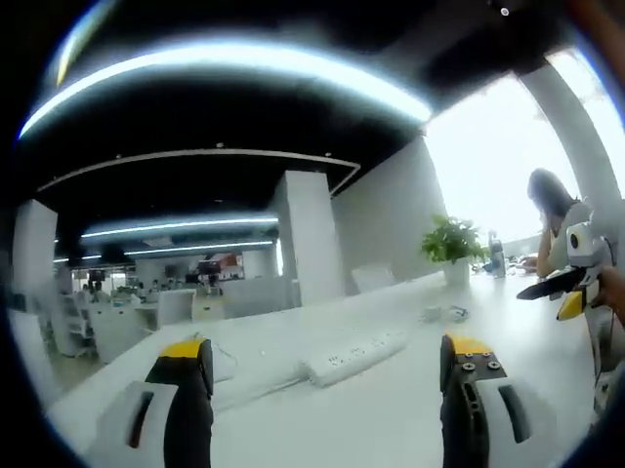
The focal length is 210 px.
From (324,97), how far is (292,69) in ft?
1.643

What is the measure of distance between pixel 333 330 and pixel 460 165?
2.170 m

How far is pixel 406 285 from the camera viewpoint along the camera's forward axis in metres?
1.135

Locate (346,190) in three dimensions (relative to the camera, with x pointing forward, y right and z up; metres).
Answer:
(3.627, 0.456, 0.990)

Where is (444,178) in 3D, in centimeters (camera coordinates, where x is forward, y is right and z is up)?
(193.6, 138.7, 74.7)

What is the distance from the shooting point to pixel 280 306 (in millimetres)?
1168

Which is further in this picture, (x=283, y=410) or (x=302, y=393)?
(x=302, y=393)

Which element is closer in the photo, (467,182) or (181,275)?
(467,182)

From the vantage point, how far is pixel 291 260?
3.027m

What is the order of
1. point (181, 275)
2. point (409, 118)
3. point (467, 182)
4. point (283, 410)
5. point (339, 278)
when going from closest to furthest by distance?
point (283, 410) < point (467, 182) < point (409, 118) < point (339, 278) < point (181, 275)

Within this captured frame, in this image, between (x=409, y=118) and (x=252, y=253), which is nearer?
(x=409, y=118)

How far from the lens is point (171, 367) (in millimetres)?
62

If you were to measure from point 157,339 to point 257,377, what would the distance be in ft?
1.412

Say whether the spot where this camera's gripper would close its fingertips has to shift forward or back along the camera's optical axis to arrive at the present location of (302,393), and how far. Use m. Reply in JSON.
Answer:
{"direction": "forward", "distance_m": 0.110}

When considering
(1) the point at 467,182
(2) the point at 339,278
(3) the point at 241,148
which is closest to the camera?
(1) the point at 467,182

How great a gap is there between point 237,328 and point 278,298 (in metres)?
0.572

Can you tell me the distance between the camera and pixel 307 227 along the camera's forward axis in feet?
10.079

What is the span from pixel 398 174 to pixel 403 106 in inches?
35.93

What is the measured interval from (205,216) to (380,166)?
365.0 centimetres

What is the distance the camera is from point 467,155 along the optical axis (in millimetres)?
1616

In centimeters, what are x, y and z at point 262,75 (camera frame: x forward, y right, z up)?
(148.5, -58.5, 169.9)

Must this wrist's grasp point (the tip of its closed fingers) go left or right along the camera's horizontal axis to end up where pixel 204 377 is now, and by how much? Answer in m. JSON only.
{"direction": "left", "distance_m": 0.051}

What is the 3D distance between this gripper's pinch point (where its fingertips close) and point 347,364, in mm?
208

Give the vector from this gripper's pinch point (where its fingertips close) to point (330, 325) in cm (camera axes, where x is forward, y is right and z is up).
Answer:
(44.4, 3.1, -17.9)

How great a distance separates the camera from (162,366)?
0.060 meters

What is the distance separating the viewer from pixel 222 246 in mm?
4411

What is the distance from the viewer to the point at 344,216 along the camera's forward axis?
146.64 inches
